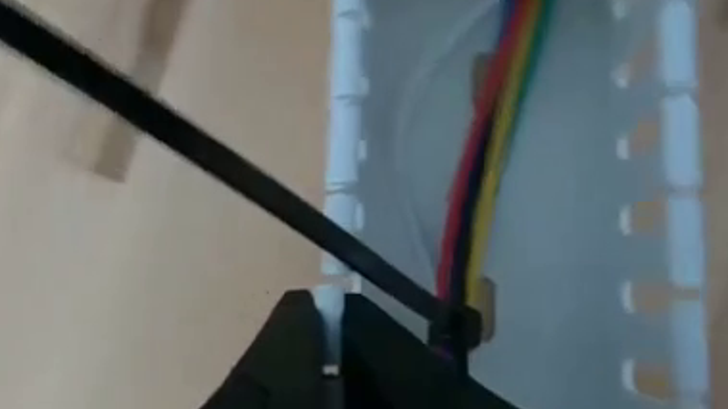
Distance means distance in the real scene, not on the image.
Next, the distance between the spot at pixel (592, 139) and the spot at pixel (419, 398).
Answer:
3.5 inches
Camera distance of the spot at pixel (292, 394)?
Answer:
2.6 inches
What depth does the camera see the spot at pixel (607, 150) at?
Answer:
5.5 inches
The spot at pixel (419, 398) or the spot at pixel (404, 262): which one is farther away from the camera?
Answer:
The spot at pixel (404, 262)
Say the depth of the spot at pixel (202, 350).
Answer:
5.7 inches
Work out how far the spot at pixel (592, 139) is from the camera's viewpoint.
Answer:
5.5 inches
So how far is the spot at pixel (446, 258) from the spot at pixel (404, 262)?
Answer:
0.3 inches
